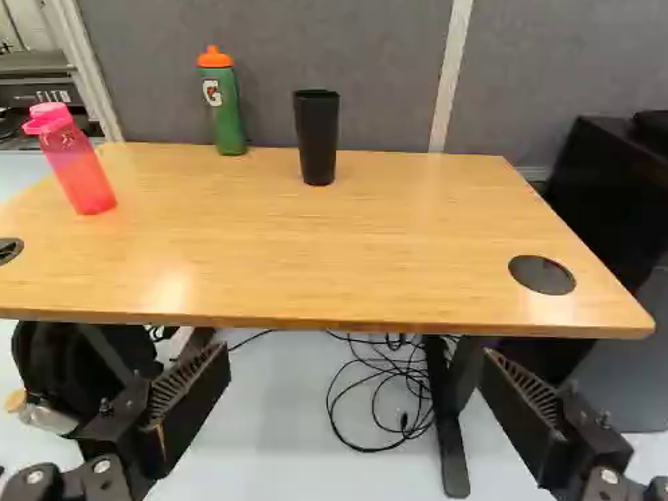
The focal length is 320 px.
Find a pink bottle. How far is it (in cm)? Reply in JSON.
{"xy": [75, 161], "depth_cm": 50.1}
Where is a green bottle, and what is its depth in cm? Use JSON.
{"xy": [223, 105], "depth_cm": 71.8}
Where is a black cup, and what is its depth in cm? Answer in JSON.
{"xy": [316, 134], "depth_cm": 60.7}
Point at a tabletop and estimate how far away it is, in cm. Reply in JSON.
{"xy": [368, 249], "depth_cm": 51.0}
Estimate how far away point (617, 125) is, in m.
0.722
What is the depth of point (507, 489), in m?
0.832
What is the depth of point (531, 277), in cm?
46.8
